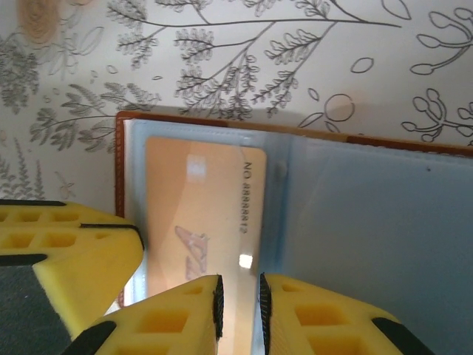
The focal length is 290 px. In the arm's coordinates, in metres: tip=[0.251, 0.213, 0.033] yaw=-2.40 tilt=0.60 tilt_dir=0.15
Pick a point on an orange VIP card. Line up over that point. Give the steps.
Orange VIP card: pixel (205, 186)
Spot straight below the gripper: (254, 276)
Gap right in the image ≈ -0.019 m
Gap up in the image ≈ 0.031 m
Image right, in the arm's axes = (cos(yaw), sin(yaw)) = (cos(-2.40), sin(-2.40)) = (-0.737, -0.675)
Image up, in the arm's axes = (-sin(yaw), cos(yaw)) = (0.675, -0.737)
Move = gap right × image right + gap up × image up = -0.019 × (-0.737, -0.675) + 0.031 × (0.675, -0.737) = (0.035, -0.010) m
Goal = tip + move = (0.251, 0.213) + (0.035, -0.010) = (0.286, 0.203) m
Length of the move = √(0.035² + (-0.010)²) = 0.036 m
Lined up to begin with (within 0.02 m)? 0.036 ≥ 0.02, so no
